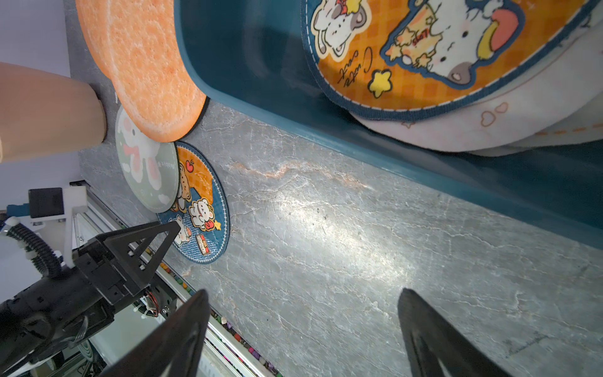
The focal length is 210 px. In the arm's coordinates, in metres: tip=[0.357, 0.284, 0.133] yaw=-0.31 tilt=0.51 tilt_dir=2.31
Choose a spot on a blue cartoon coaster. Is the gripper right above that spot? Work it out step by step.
Blue cartoon coaster: at (199, 208)
Going straight down, the gripper lands at: (357, 216)
Offset right in the picture ≈ -0.221 m
Offset up in the picture ≈ -0.027 m (measured parallel to the ground, though from here the point appears above the landing spot)
Picture right, in the arm's axes = (cos(yaw), sin(yaw)) = (cos(-0.31), sin(-0.31)) = (0.952, -0.305)
Picture up, in the arm's axes = (-sin(yaw), cos(yaw)) = (0.305, 0.952)
Move = offset right * picture right + offset up * picture up = -0.221 * (0.952, -0.305) + (-0.027) * (0.305, 0.952) = (-0.219, 0.042) m
Target = tip + move = (0.357, 0.284) + (-0.219, 0.042) = (0.138, 0.326) m
Length of the move = sqrt((-0.219)^2 + 0.042^2) = 0.223 m
Lined up (within 0.02 m)? 0.223 >= 0.02, so no
